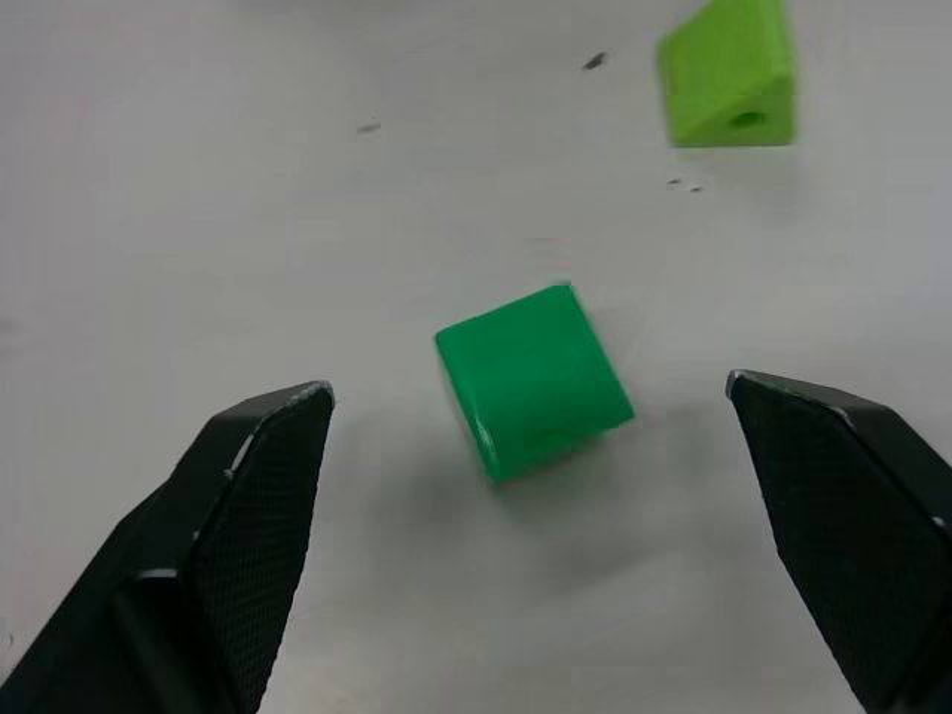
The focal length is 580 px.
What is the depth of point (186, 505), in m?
0.06
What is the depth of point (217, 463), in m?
0.07
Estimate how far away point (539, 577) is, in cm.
11.3
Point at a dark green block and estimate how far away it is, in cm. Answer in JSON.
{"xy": [531, 378], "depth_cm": 11.0}
